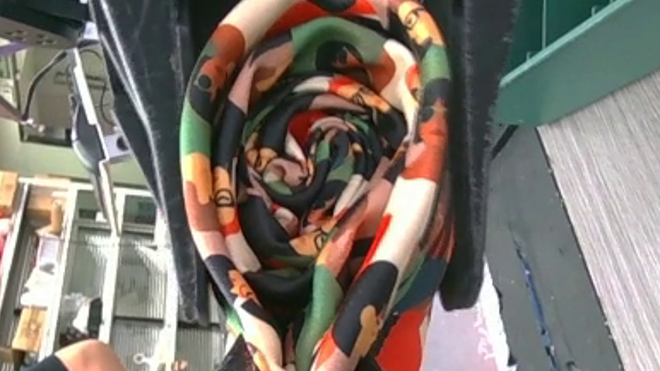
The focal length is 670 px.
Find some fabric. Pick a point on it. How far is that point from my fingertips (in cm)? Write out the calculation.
Where the fingertips would meet: at (311, 350), depth ~ 14.9 cm
Fabric: at (318, 86), depth ~ 13.7 cm
Ahead = object depth - fingertip depth = 13.7 - 14.9 = -1.2 cm
Right of the fingertips ~ 0.2 cm
Down from the fingertips ~ -5.6 cm
Total distance = sqrt(ahead**2 + right**2 + down**2) = sqrt((-1.2)**2 + 0.2**2 + (-5.6)**2) = 5.7 cm
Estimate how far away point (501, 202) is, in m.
0.552
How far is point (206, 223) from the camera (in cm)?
12.5
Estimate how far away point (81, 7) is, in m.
0.459
